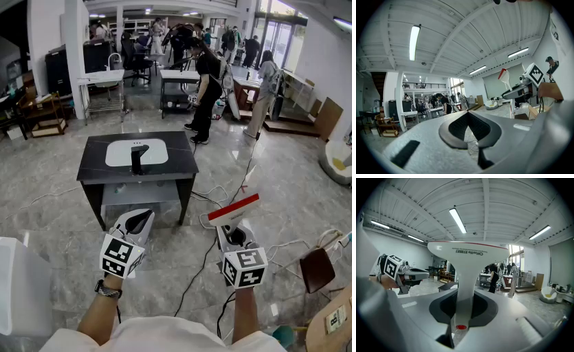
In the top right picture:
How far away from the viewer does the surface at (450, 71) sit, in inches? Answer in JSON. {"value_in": 126.7}
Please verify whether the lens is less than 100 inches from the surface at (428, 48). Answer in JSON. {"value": true}
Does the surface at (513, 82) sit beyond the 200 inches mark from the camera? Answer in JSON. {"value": false}
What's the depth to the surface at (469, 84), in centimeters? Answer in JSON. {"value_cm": 545.6}
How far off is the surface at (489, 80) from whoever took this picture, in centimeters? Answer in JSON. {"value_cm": 442.4}
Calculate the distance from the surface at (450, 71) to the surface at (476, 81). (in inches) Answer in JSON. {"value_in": 107.4}
